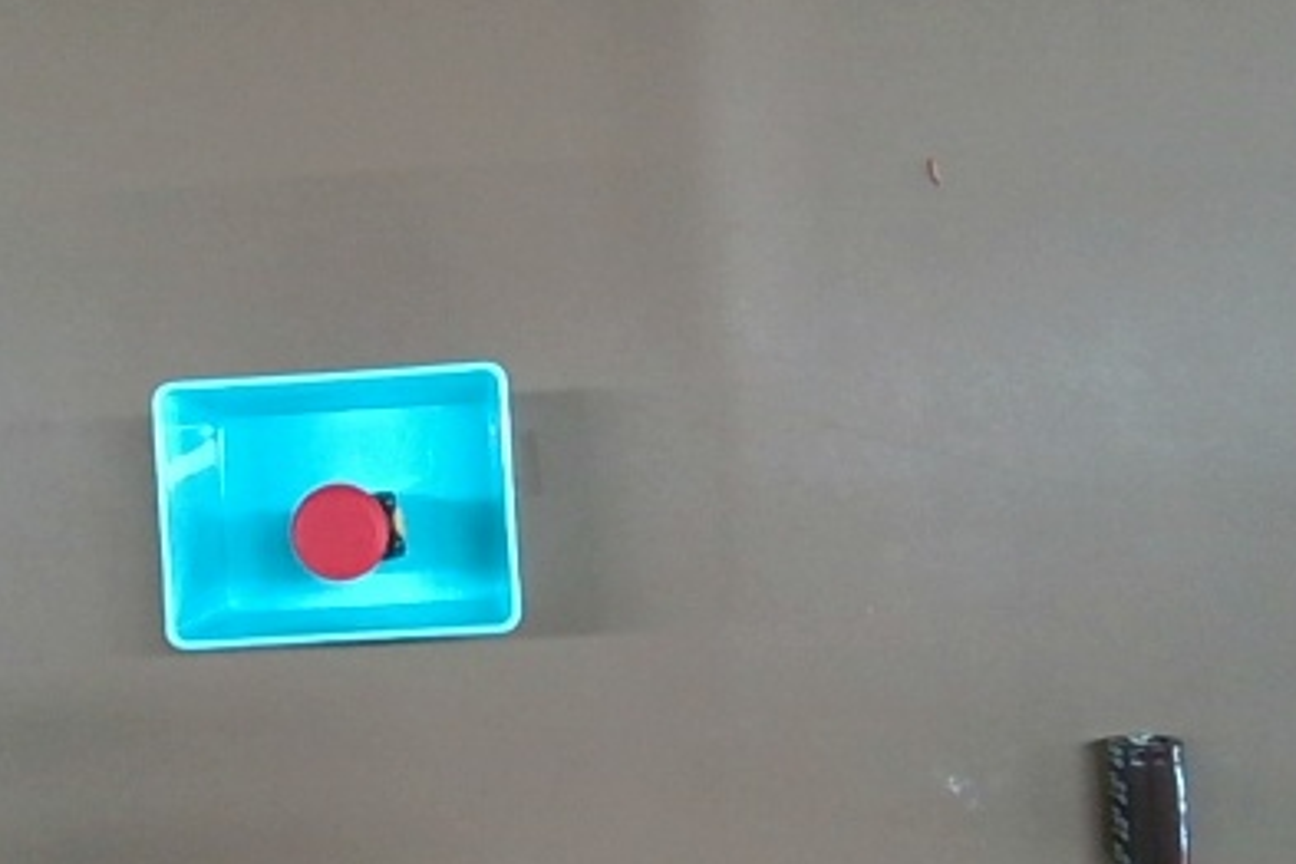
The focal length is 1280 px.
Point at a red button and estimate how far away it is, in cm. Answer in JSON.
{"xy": [341, 522], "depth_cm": 50.8}
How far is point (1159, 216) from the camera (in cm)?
56.8
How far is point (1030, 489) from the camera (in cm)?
57.1
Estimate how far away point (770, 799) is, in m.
0.577
